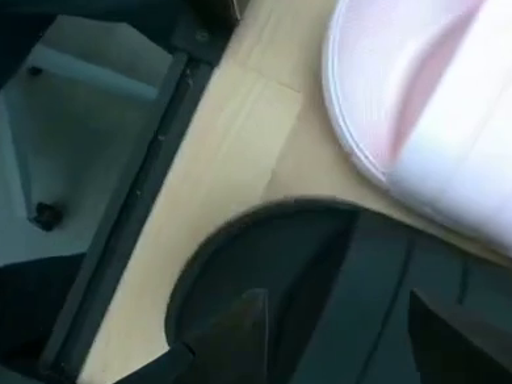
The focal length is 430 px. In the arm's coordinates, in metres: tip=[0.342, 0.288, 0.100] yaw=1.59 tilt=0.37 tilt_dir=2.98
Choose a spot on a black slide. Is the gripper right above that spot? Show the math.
Black slide: at (339, 261)
Where the gripper would land: (311, 279)
Offset right in the image ~ 0.010 m
Offset up in the image ~ 0.008 m
Image right, in the arm's axes = (cos(yaw), sin(yaw)) = (cos(1.59), sin(1.59)) = (-0.019, 1.000)
Image up, in the arm's axes = (-sin(yaw), cos(yaw)) = (-1.000, -0.019)
Move = offset right * image right + offset up * image up = 0.010 * (-0.019, 1.000) + 0.008 * (-1.000, -0.019) = (-0.008, 0.010) m
New position = tip + move = (0.342, 0.288) + (-0.008, 0.010) = (0.334, 0.298) m
Length of the move = sqrt((-0.008)**2 + 0.010**2) = 0.013 m
Lined up (within 0.02 m)? 0.013 < 0.02, so yes
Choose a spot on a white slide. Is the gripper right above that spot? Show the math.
White slide: at (487, 86)
Where the gripper would land: (311, 279)
Offset right in the image ~ 0.066 m
Offset up in the image ~ 0.075 m
Image right, in the arm's axes = (cos(yaw), sin(yaw)) = (cos(1.59), sin(1.59)) = (-0.019, 1.000)
Image up, in the arm's axes = (-sin(yaw), cos(yaw)) = (-1.000, -0.019)
Move = offset right * image right + offset up * image up = 0.066 * (-0.019, 1.000) + 0.075 * (-1.000, -0.019) = (-0.076, 0.065) m
New position = tip + move = (0.342, 0.288) + (-0.076, 0.065) = (0.266, 0.353) m
Length of the move = sqrt((-0.076)**2 + 0.065**2) = 0.100 m
Lined up (within 0.02 m)? 0.100 >= 0.02, so no
